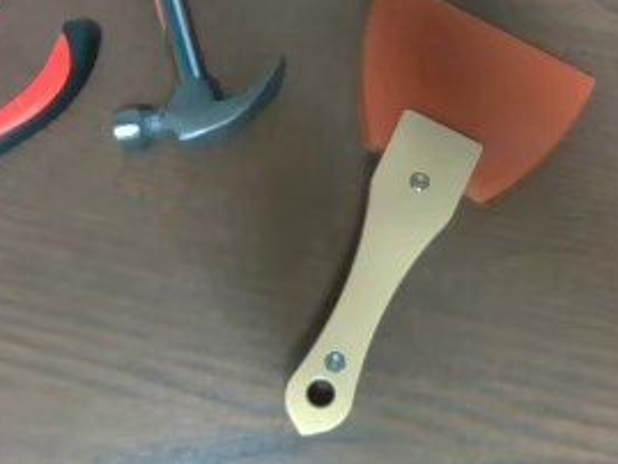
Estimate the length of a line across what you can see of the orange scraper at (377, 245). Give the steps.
Physical span: about 17.4 cm
Opposite edges: (290, 413), (491, 26)
Apparent span = sqrt((491 - 290)^2 + (413 - 26)^2) = 436 px
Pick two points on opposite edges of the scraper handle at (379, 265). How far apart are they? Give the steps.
Physical span: about 12.7 cm
Opposite edges: (300, 433), (445, 128)
Apparent span = sqrt((445 - 300)^2 + (433 - 128)^2) = 338 px
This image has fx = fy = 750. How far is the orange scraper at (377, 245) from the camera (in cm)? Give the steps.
Distance = focal length * physical span / apparent span = 750 * 17.4 / 436 = 29.9 cm
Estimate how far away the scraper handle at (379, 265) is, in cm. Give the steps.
Distance = focal length * physical span / apparent span = 750 * 12.7 / 338 = 28.2 cm
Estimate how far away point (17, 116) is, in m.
0.276
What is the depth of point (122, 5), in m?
0.290
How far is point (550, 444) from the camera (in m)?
0.298
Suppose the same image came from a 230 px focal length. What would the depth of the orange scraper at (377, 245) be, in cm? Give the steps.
Distance = focal length * physical span / apparent span = 230 * 17.4 / 436 = 9.2 cm
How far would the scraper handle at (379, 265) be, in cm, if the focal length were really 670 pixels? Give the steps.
Distance = focal length * physical span / apparent span = 670 * 12.7 / 338 = 25.2 cm
